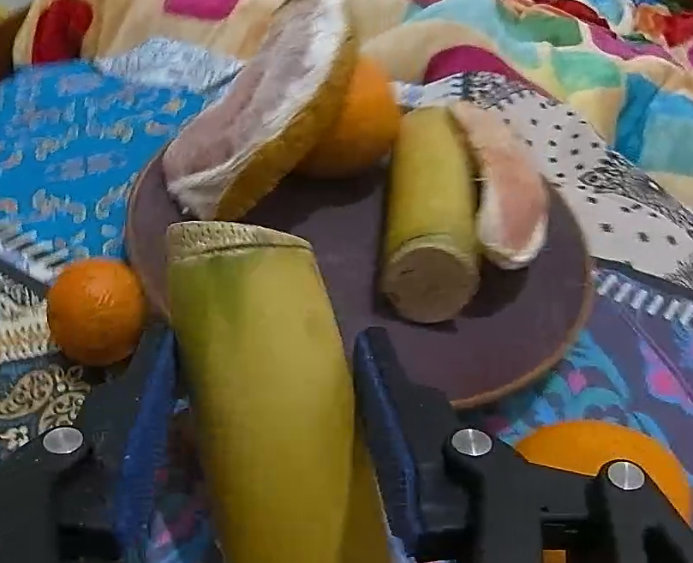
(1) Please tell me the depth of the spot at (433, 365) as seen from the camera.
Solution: The spot at (433, 365) is at a depth of 17.7 centimeters.
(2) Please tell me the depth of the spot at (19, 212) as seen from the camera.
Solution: The spot at (19, 212) is at a depth of 21.1 centimeters.
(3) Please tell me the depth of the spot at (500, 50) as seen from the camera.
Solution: The spot at (500, 50) is at a depth of 43.4 centimeters.
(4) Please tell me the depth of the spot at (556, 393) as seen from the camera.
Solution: The spot at (556, 393) is at a depth of 18.8 centimeters.
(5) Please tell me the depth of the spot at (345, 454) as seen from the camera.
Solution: The spot at (345, 454) is at a depth of 10.1 centimeters.
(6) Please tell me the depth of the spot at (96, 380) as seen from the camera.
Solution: The spot at (96, 380) is at a depth of 16.5 centimeters.
